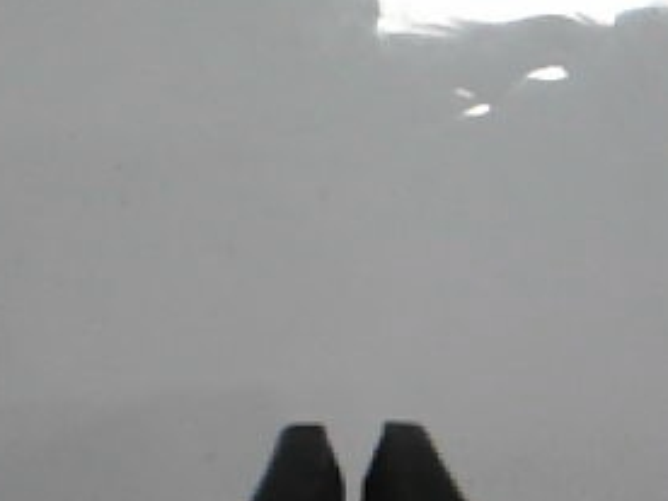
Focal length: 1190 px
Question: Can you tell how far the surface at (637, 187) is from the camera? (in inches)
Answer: 7 inches

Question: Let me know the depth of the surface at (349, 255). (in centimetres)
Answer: 17 centimetres

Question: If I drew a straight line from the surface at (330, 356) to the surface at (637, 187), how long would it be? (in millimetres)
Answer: 49 millimetres

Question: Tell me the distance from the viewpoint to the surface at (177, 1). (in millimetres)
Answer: 168 millimetres

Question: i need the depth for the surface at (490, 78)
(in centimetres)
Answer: 17 centimetres

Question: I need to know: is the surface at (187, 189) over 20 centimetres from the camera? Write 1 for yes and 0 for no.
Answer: 0

